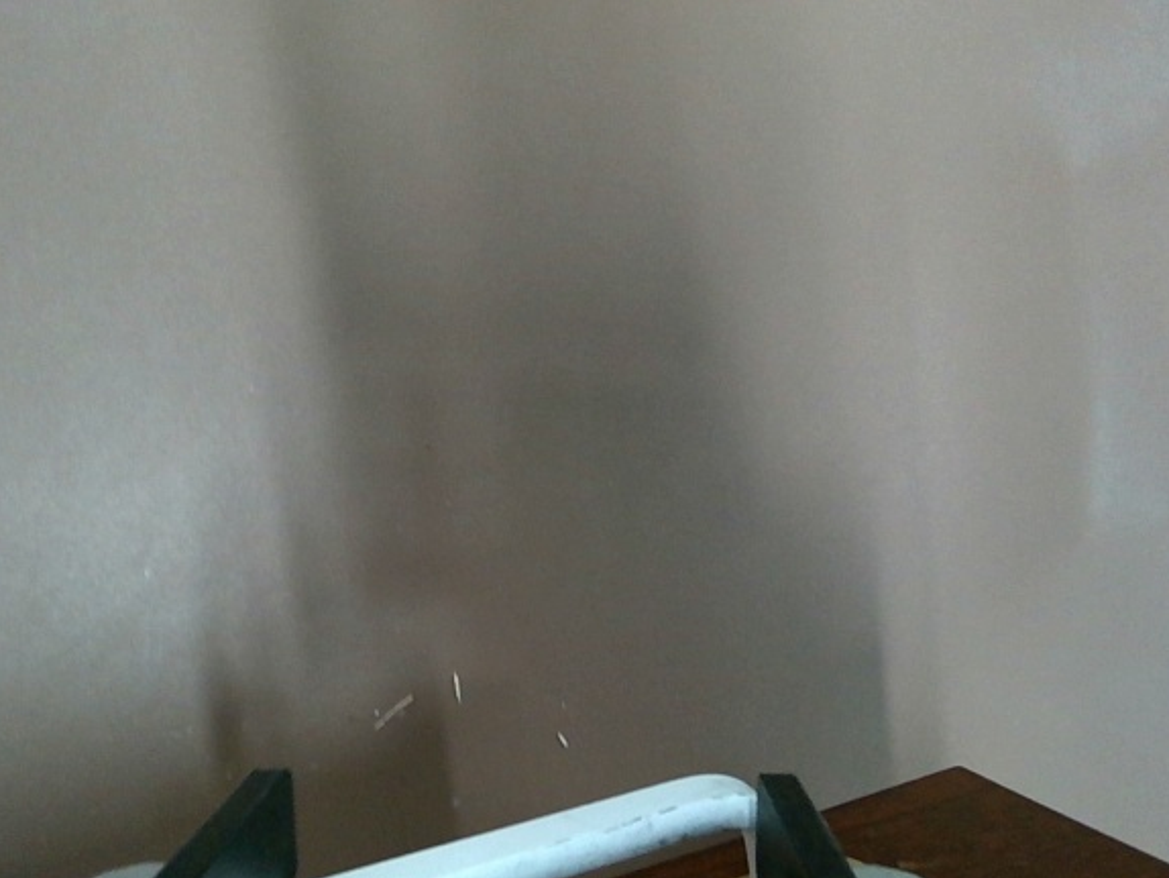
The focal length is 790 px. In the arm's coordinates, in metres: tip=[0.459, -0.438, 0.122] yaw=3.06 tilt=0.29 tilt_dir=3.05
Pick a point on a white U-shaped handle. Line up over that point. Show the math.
White U-shaped handle: at (530, 850)
Spot straight below the gripper: (525, 794)
Offset right in the picture ≈ -0.003 m
Offset up in the picture ≈ -0.002 m
Picture right, in the arm's axes = (cos(yaw), sin(yaw)) = (cos(3.06), sin(3.06)) = (-0.997, 0.082)
Picture up, in the arm's axes = (-sin(yaw), cos(yaw)) = (-0.082, -0.997)
Move = offset right × picture right + offset up × picture up = -0.003 × (-0.997, 0.082) + (-0.002) × (-0.082, -0.997) = (0.003, 0.002) m
New position = tip + move = (0.459, -0.438) + (0.003, 0.002) = (0.462, -0.436) m
Length of the move = √(0.003² + 0.002²) = 0.004 m
Already lined up (within 0.02 m)? 0.004 < 0.02, so yes
